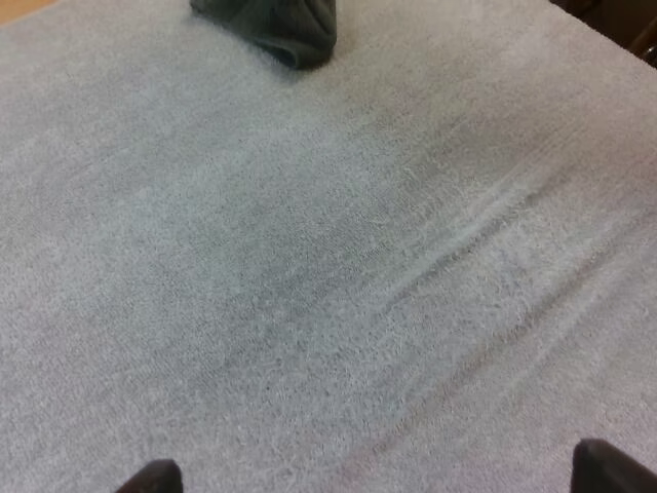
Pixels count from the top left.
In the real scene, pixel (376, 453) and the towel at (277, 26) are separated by 348 mm, point to point.
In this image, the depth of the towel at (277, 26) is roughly 513 mm.
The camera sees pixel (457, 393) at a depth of 367 mm.
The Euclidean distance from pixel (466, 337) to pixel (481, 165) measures 143 mm.
